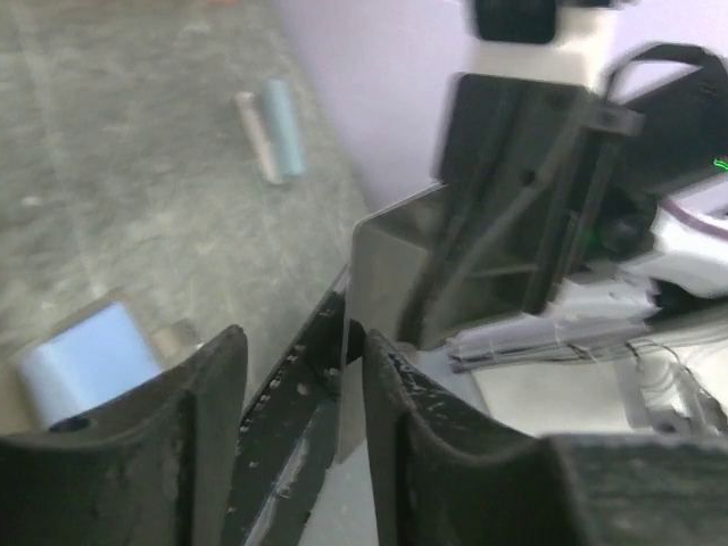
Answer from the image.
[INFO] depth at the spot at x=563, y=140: 200 millimetres
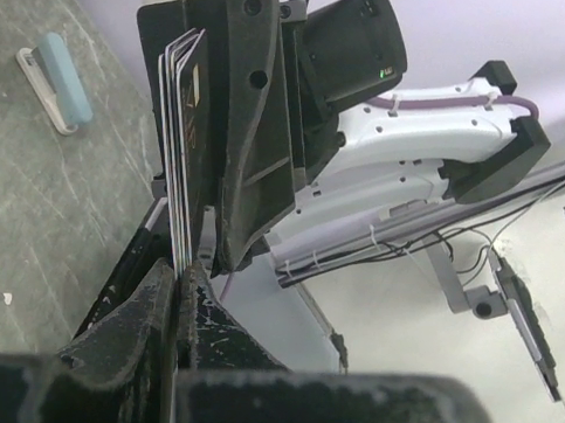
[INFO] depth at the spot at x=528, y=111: 469 millimetres
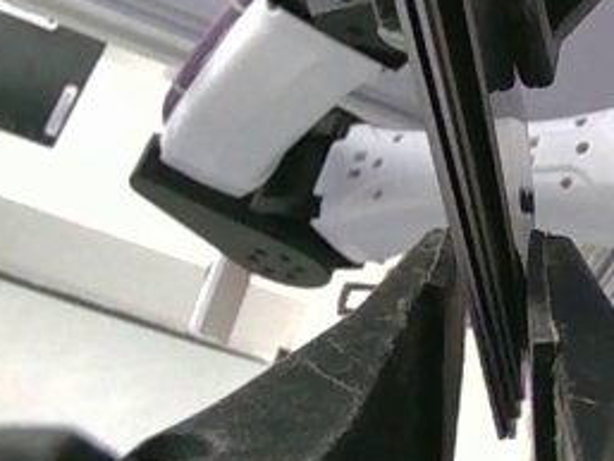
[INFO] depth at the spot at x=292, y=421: 82 millimetres
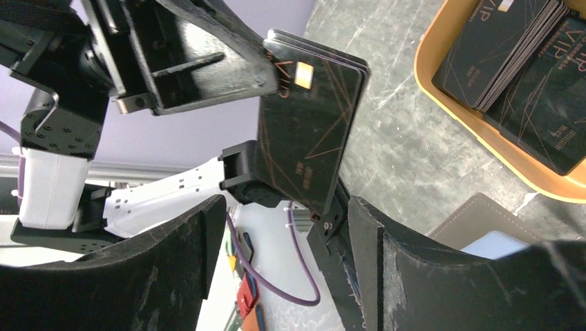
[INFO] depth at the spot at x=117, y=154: 683 millimetres
